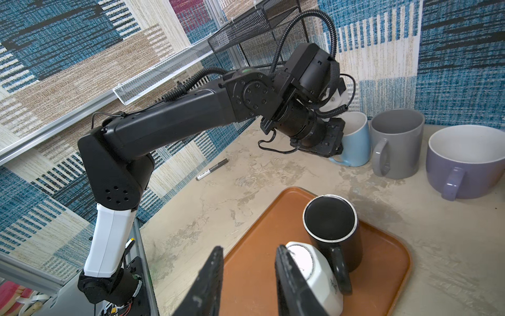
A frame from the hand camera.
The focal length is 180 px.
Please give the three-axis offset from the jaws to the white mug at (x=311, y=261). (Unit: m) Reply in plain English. In gripper coordinates, the offset from the fingertips to the white mug at (x=311, y=261) is 0.081 metres to the right, 0.129 metres down and 0.084 metres forward.
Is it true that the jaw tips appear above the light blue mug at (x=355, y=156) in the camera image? No.
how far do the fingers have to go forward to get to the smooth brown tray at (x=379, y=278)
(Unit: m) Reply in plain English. The approach-axis offset between the TCP and the smooth brown tray at (x=379, y=278) is 0.102 metres.
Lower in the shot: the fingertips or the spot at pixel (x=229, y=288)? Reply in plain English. The spot at pixel (x=229, y=288) is lower in the shot.
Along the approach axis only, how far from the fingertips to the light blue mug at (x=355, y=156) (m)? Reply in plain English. The approach depth from the fingertips to the light blue mug at (x=355, y=156) is about 0.307 metres.
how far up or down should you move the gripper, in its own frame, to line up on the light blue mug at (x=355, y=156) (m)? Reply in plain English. For the arm to point straight at the light blue mug at (x=355, y=156), its up/down shift in gripper coordinates is 0.101 metres down.
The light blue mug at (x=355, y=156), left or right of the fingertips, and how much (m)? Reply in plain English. The sideways correction needed to align the end effector with the light blue mug at (x=355, y=156) is 0.252 metres to the right.
